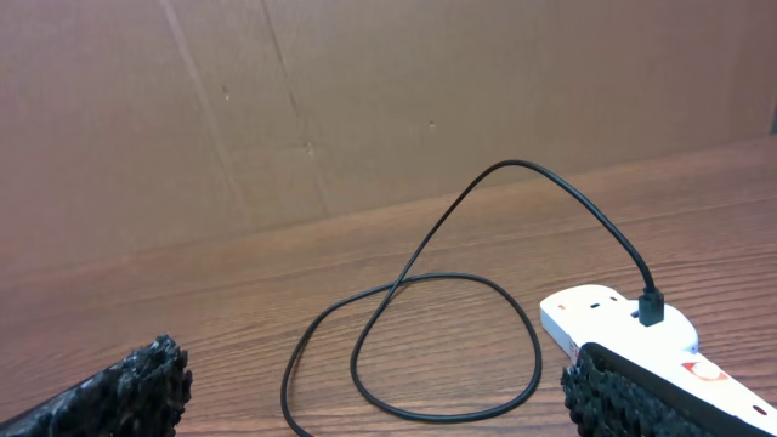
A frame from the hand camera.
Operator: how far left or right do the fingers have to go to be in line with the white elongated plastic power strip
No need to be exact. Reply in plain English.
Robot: Should be 16 centimeters to the right.
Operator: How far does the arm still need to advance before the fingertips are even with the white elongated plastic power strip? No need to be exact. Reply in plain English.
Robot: I'd say 17 centimeters.
